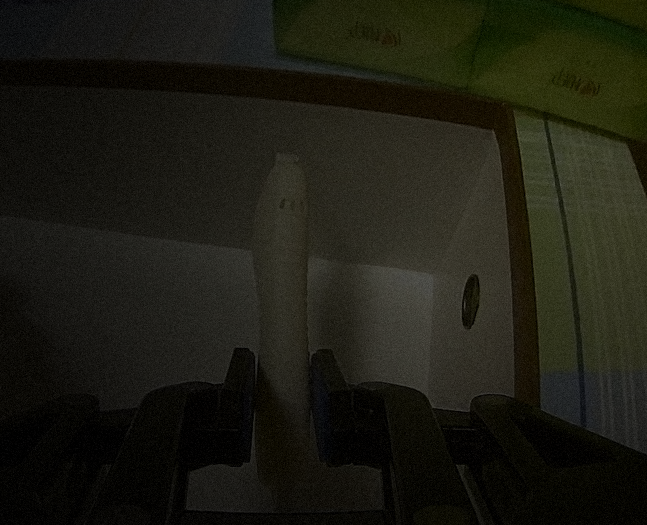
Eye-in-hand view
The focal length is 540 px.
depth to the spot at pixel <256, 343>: 9.6 inches.
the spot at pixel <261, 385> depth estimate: 4.9 inches.
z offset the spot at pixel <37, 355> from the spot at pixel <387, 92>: 2.5 inches.
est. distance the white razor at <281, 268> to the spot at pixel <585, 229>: 8.8 inches.
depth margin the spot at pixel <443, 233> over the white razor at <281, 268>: 3.8 inches.
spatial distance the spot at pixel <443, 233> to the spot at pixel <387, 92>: 3.1 inches.
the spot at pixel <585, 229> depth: 11.3 inches.
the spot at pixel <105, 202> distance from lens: 9.4 inches.
